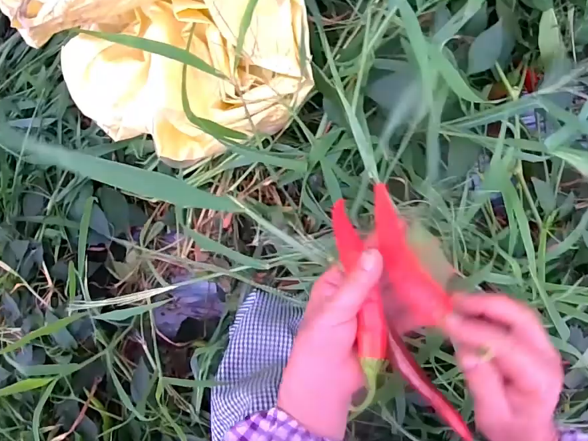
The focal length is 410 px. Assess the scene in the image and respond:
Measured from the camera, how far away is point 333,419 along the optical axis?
277 mm

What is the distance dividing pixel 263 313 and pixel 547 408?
331 millimetres

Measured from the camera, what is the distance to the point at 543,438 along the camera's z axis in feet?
0.729

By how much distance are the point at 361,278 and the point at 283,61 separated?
8.47 inches

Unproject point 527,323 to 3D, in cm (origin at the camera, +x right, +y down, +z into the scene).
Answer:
(14.7, 7.2, 22.9)

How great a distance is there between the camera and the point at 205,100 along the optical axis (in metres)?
0.362

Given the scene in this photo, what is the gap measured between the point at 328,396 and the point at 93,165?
0.217 meters

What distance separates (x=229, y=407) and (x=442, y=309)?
0.904 feet

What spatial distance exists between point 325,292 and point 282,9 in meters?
0.254

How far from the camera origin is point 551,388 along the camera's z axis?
20.6cm

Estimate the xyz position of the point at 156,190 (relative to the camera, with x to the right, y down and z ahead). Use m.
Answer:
(-0.083, -0.016, 0.234)

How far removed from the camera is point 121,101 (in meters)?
0.405

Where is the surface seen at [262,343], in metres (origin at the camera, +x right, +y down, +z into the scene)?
(-0.041, 0.140, 0.458)

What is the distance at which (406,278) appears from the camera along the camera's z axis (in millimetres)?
275

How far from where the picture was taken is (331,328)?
11.19 inches

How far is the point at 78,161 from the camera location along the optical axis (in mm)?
225

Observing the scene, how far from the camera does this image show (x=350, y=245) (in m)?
0.320
